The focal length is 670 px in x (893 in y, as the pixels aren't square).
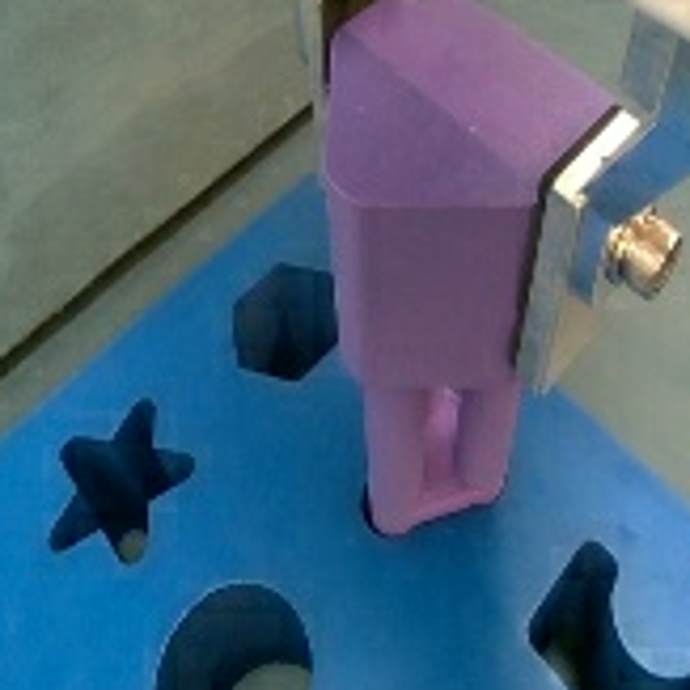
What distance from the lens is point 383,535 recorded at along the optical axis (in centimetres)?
19.2

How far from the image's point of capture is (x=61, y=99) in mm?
316

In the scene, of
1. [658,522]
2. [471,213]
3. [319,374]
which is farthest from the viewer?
[319,374]

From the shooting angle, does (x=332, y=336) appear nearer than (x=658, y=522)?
No

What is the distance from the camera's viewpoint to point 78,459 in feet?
0.748

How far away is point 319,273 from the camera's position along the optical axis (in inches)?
9.84

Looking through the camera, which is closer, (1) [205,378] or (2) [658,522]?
(2) [658,522]

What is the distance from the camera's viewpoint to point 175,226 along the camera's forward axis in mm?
343

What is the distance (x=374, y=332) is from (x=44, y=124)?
0.786 ft

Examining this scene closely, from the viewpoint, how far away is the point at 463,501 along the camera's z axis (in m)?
0.188

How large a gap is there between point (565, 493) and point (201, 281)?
14.3cm

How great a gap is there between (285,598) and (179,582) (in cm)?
3.2

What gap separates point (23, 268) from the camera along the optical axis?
1.009ft

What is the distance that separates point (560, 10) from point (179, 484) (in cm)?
31.7

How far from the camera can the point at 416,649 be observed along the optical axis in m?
0.175

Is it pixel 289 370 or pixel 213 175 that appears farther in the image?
pixel 213 175

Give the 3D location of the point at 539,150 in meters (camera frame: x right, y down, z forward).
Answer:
(0.034, -0.026, 0.115)

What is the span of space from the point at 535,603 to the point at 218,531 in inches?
3.70

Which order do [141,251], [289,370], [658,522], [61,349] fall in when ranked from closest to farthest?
[658,522]
[289,370]
[61,349]
[141,251]

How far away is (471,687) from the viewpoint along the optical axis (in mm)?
169

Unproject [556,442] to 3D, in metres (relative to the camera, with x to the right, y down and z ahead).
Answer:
(0.066, 0.023, 0.201)

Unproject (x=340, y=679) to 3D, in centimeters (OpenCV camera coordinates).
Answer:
(-0.1, 6.7, 17.4)

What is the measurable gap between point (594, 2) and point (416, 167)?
0.344 metres
